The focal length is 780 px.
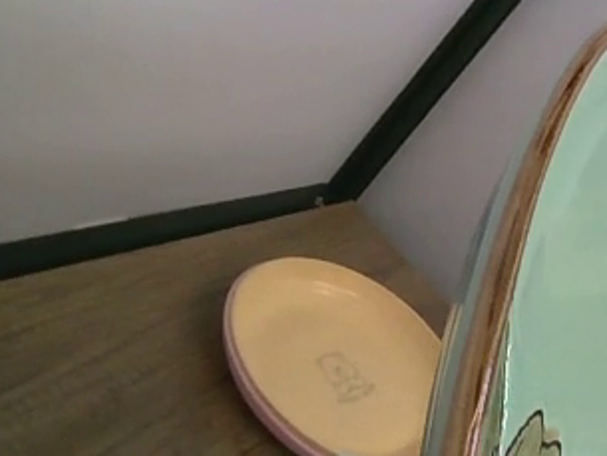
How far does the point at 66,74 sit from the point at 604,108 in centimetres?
38.9

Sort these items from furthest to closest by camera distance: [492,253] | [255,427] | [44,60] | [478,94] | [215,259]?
[478,94], [215,259], [255,427], [44,60], [492,253]

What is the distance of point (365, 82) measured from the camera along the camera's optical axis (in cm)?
74.2

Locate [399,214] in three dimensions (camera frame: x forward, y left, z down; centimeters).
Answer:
(85.8, -10.6, -1.5)

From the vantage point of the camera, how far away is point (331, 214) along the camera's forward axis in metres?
0.78

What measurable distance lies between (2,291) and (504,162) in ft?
1.61

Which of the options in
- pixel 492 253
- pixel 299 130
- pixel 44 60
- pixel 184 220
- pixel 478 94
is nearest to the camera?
pixel 492 253

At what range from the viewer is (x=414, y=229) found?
0.85 metres

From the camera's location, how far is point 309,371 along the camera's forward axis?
572 mm

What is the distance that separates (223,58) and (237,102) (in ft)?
0.21

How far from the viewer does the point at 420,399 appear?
24.13 inches

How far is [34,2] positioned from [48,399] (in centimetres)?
21.1

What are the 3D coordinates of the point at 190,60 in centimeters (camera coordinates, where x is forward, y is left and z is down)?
(53.6, 7.3, -11.0)

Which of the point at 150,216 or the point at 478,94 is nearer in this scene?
the point at 150,216

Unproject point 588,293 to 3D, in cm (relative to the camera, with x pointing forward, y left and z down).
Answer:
(14.1, -5.4, 1.2)

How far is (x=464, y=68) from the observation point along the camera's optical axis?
0.79 metres

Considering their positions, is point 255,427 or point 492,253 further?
point 255,427

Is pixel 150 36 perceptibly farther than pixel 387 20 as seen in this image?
No

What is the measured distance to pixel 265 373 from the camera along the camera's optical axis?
0.55 meters

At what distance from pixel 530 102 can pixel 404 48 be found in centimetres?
13.8

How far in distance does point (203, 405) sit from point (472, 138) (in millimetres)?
428

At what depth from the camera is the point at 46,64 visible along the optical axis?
452 mm

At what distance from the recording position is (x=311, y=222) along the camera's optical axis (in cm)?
75.0
